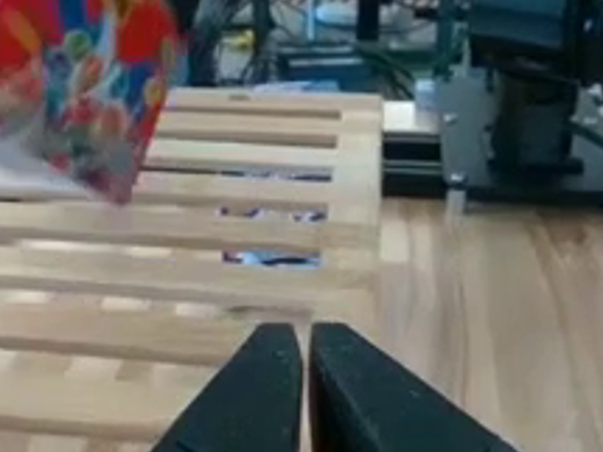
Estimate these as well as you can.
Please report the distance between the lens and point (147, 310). roughly 23.8 cm
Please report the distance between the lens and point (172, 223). roughly 27.2 cm
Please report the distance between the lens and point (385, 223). roughly 62.7 cm
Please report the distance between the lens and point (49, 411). roughly 19.9 cm
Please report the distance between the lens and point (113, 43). roughly 24.4 cm
